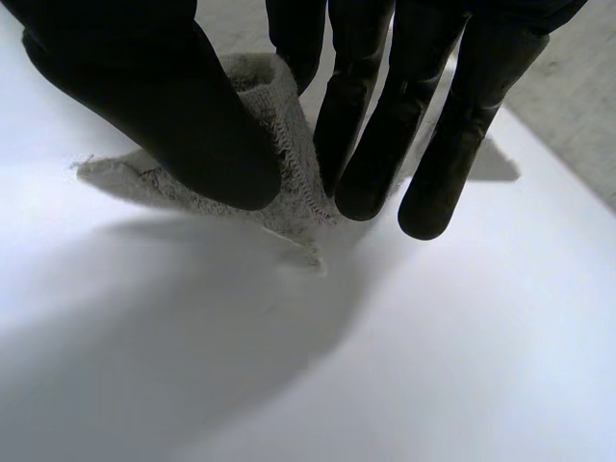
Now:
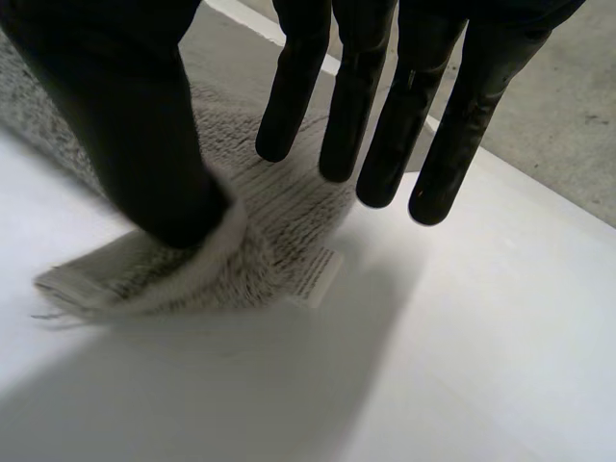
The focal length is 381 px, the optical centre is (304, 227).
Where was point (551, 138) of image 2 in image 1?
out of view
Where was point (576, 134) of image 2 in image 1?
out of view
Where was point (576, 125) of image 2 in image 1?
out of view
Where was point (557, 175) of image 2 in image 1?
out of view
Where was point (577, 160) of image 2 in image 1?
out of view
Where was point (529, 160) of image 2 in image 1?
[609, 185]
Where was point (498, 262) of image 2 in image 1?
[521, 292]
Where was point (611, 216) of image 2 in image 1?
out of view
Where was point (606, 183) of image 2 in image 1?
out of view
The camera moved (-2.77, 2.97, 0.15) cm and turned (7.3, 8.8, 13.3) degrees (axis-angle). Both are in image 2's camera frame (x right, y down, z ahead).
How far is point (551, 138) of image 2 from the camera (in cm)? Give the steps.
Match in image 1: out of view, so can't triangulate
Depth by eye ≈ 55.4 cm
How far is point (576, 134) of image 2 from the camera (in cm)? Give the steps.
Match in image 1: out of view, so can't triangulate
Depth by eye ≈ 53.7 cm
